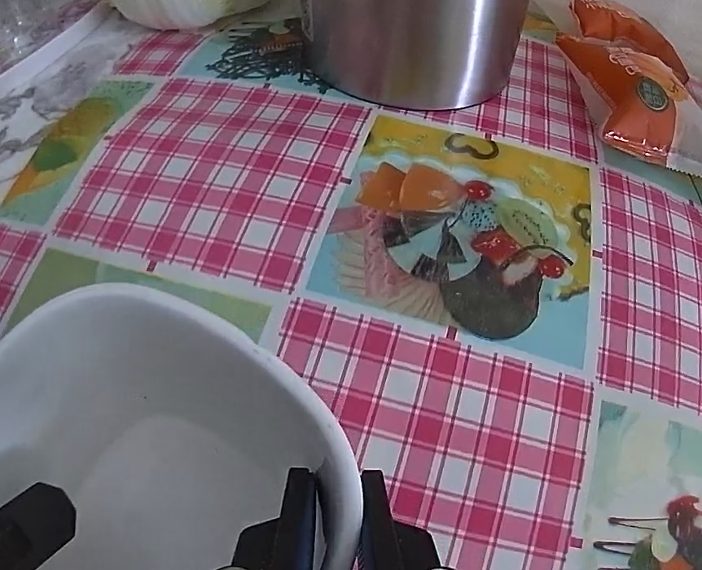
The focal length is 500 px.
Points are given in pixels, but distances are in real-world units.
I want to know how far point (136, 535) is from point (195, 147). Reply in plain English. It's about 0.178m.
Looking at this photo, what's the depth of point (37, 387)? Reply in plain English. I'd say 0.119m.
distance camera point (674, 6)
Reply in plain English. I'd estimate 0.312m.
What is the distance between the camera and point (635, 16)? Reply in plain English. Around 0.268m.
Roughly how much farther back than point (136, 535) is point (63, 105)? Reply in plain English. I'd say 0.124m.
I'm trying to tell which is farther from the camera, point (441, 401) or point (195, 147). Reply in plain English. Point (195, 147), it's more distant.
